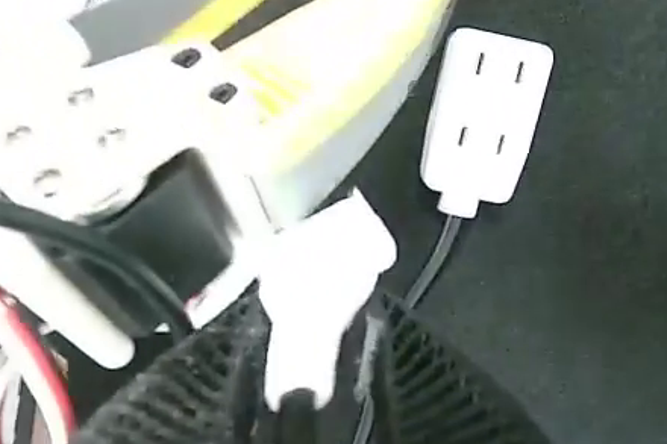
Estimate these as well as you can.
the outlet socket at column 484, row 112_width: 3.3 centimetres
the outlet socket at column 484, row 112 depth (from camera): 21.2 centimetres
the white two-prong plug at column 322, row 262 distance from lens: 13.0 centimetres
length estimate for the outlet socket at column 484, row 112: 5.7 centimetres
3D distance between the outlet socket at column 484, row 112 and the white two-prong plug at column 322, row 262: 10.3 centimetres
